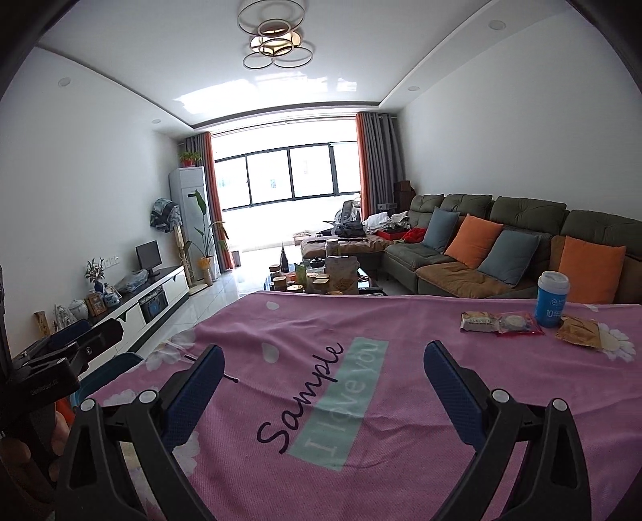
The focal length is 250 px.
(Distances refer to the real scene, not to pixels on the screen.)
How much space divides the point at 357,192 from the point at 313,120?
1.807 metres

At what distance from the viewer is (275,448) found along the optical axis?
158mm

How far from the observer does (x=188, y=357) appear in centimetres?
28.3

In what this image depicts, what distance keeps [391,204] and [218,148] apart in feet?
9.988

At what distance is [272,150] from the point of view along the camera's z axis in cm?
412.4

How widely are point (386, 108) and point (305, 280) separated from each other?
3.083 metres

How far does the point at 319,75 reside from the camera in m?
1.919

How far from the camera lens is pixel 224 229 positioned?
3.169m

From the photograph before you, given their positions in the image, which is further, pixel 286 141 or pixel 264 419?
pixel 286 141

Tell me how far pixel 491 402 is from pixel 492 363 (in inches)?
8.40

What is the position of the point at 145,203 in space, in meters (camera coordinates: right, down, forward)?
(-2.042, -0.846, 2.200)

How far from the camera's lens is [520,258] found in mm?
1016

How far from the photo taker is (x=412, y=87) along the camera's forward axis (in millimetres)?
2095

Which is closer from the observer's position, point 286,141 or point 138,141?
point 138,141

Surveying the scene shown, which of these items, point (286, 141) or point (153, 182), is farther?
point (286, 141)

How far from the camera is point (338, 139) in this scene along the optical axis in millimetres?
4152

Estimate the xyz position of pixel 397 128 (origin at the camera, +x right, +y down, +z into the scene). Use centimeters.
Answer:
(110.1, -223.2, 310.1)
